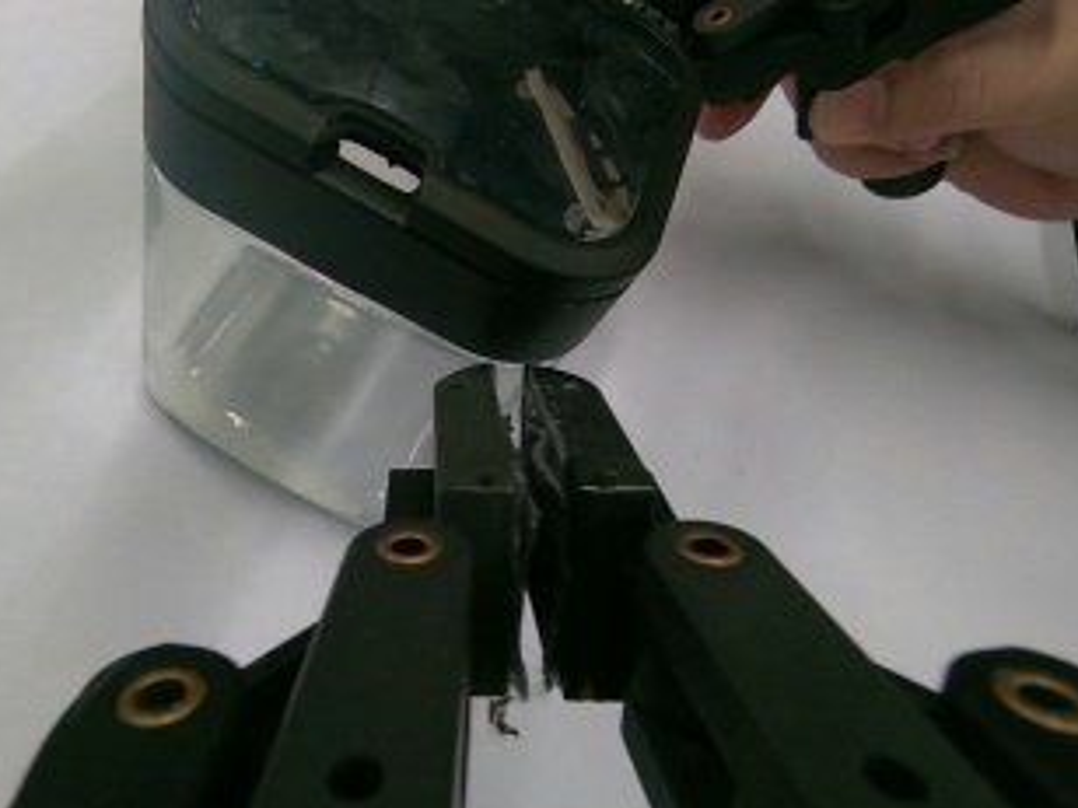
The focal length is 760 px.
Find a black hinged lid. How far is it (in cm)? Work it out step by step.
Pixel: (519, 96)
Edges: (169, 180), (677, 180)
Apparent size = 677 - 169 = 508 px
Real size ≈ 7.0 cm
Distance from the camera = focal length · real size / apparent size = 760 · 7.0 / 508 = 10.5 cm
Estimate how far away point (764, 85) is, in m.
0.162
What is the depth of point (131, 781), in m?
0.050
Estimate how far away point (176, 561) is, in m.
0.144
